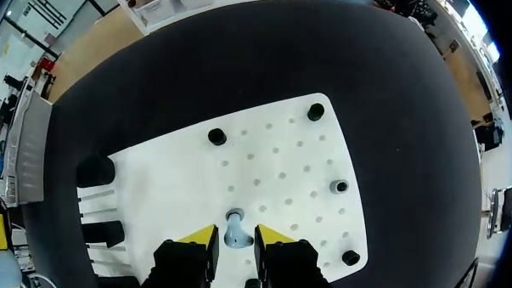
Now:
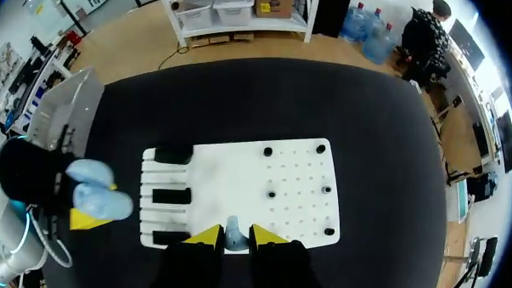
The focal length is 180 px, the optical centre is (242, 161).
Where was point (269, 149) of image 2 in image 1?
[218, 132]
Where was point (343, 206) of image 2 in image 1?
[369, 207]
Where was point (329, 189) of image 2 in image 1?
[343, 186]
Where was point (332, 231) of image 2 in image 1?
[356, 258]
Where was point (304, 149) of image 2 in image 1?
[285, 119]
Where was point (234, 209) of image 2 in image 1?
hidden
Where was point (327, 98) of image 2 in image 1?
[309, 37]
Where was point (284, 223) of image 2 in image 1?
hidden
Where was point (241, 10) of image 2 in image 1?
out of view
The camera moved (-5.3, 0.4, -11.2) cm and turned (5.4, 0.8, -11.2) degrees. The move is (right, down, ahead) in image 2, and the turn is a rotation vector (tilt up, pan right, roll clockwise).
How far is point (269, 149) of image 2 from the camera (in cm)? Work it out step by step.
Same point in image 1: (218, 132)
Lens distortion: small
Without the rotation = (218, 132) rotated by (-5.4, -0.8, 11.2) degrees = (220, 145)
Shift in x = 220 − 269 = -49 px
Pixels from centre = 220 − 242 = -22 px
Depth = (focal length × move right − pixels from centre × move ahead) / shift = (180 × (-5.3) − (-22) × (-11.2)) / (-49) = (-954 − 246.4) / (-49) = -1200.4 / (-49) = 24.5 cm
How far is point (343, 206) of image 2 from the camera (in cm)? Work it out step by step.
Same point in image 1: (369, 207)
Lens distortion: too large to triangulate
Depth by eye ≈ 23.1 cm
